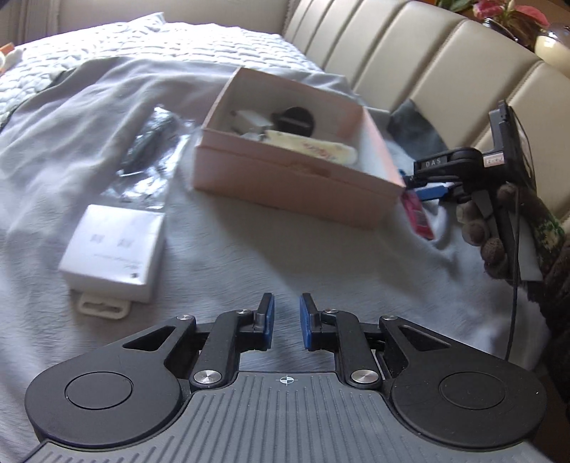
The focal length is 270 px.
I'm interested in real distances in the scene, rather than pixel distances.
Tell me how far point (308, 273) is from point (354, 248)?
0.211 feet

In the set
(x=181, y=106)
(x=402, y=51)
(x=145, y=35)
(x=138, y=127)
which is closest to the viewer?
(x=138, y=127)

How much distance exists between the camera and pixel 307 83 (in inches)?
20.05

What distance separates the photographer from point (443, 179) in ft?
0.83

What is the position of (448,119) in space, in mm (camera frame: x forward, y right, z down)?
(370, 284, -202)

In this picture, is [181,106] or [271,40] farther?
[271,40]

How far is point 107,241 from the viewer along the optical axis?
0.507 ft

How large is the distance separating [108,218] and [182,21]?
205.9 cm

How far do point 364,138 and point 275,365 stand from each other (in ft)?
1.01

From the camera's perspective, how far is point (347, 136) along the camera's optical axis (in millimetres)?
393

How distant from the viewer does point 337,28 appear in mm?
646

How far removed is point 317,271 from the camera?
8.74 inches

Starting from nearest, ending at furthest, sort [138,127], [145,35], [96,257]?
1. [96,257]
2. [138,127]
3. [145,35]

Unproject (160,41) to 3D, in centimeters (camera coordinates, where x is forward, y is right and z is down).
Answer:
(56.8, -37.3, -57.1)

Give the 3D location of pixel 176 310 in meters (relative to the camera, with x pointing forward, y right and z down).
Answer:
(0.166, -0.075, 0.052)

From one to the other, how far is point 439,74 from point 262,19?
180.2 cm

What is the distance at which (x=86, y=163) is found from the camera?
20.1 cm

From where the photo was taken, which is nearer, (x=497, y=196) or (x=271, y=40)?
(x=497, y=196)

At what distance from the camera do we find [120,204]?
203 mm

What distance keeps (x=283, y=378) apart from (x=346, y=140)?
394mm

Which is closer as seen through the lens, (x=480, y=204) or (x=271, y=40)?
(x=480, y=204)

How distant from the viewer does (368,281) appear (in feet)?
0.75

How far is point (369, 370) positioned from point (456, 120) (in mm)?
460
